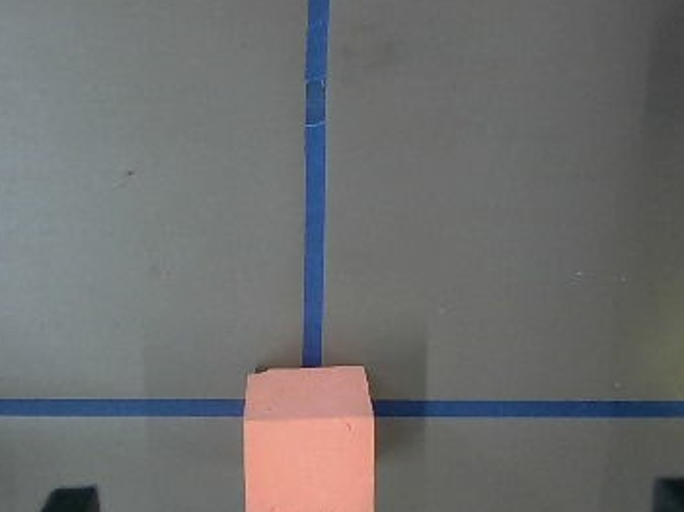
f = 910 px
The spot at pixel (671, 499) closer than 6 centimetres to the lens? No
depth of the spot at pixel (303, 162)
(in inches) About 17.8 inches
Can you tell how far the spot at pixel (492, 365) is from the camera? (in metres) About 0.491 metres
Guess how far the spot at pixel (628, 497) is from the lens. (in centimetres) About 52.0 centimetres
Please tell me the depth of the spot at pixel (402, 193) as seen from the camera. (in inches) About 18.1 inches
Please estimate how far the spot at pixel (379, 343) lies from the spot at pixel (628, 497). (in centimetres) About 16.7 centimetres
